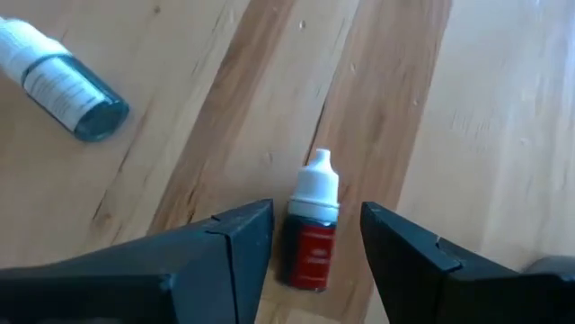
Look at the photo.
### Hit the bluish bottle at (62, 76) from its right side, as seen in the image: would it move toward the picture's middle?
No

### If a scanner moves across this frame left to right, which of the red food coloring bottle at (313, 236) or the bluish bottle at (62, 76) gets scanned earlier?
The bluish bottle

